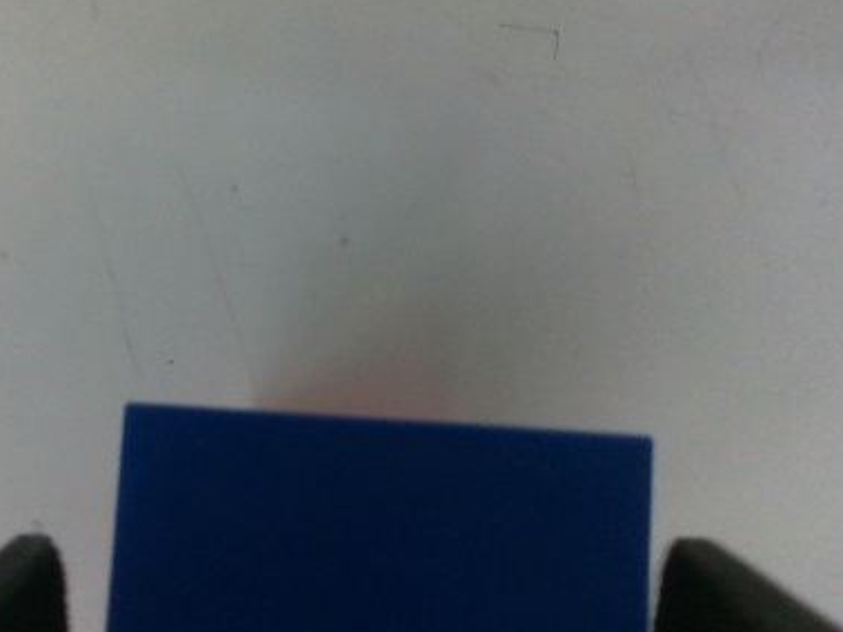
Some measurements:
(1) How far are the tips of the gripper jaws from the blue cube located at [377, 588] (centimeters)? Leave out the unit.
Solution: 1.2
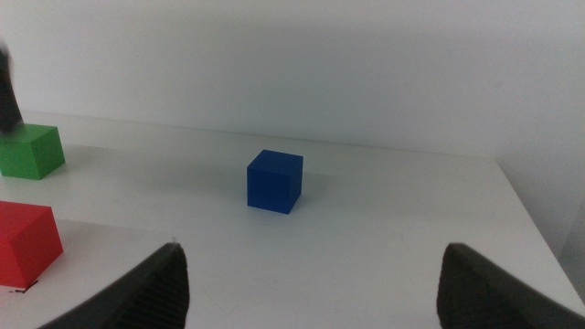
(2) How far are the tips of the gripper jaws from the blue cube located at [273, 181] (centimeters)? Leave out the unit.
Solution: 33.0
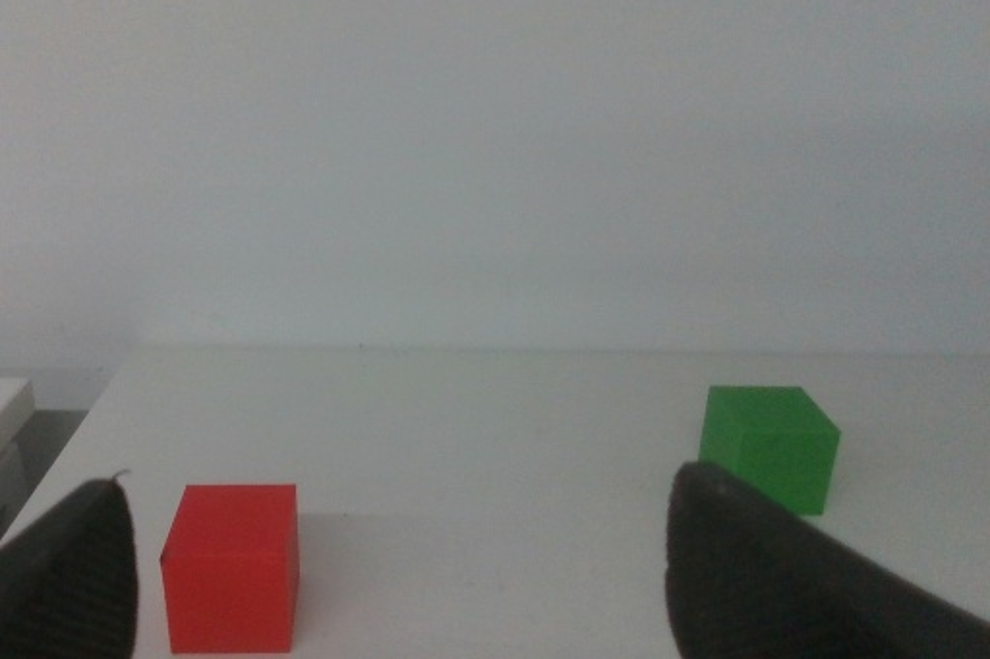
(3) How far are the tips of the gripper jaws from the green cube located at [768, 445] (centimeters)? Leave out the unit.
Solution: 37.6
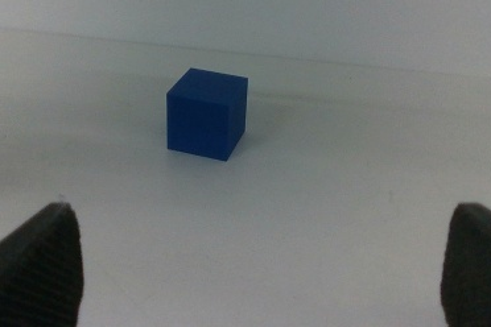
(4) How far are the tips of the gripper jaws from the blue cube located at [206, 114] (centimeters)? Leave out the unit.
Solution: 32.9
